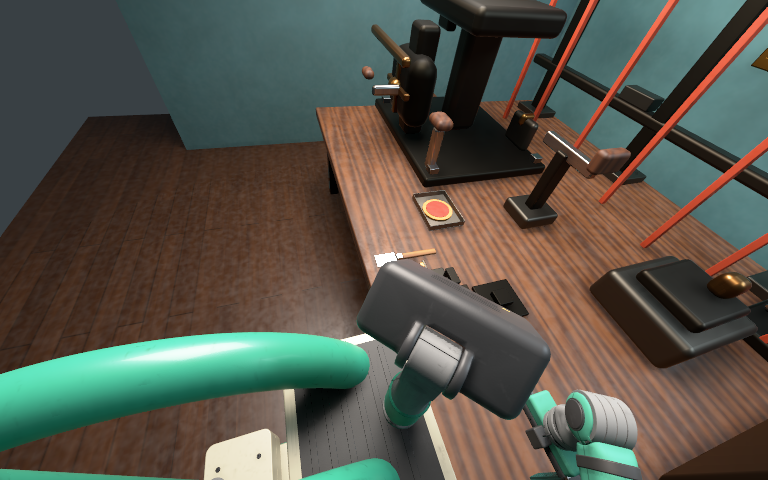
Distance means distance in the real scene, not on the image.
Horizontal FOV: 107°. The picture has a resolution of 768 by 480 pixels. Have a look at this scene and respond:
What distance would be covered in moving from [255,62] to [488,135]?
7.263ft

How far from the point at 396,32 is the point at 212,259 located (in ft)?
8.784

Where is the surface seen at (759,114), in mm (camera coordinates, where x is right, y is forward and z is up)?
(2647, 2000, 885)

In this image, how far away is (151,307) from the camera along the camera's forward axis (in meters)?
1.870

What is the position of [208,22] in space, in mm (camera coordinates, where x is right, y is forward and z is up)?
(-1443, 2334, 1789)

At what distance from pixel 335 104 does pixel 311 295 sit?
7.147 feet

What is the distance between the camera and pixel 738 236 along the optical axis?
2191 mm

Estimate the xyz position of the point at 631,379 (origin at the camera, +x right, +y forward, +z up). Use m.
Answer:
(0.926, 1.062, -0.522)

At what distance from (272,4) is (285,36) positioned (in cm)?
23.2

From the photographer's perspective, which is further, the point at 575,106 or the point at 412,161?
the point at 575,106

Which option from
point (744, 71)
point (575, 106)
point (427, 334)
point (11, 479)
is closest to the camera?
point (427, 334)

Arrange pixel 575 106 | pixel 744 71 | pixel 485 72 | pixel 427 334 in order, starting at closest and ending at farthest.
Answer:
1. pixel 427 334
2. pixel 485 72
3. pixel 744 71
4. pixel 575 106

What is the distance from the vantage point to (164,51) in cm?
238.9

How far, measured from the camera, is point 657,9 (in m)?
2.437

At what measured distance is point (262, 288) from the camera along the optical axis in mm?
2039

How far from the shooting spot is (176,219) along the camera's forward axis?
7.819ft

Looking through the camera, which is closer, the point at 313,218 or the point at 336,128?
the point at 336,128

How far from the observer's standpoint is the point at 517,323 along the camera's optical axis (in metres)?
0.233

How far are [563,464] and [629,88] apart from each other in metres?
2.285

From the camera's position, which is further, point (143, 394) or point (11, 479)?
point (11, 479)

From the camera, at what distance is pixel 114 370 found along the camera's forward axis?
0.232 m

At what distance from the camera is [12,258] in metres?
2.006

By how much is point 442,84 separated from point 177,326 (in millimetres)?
3437
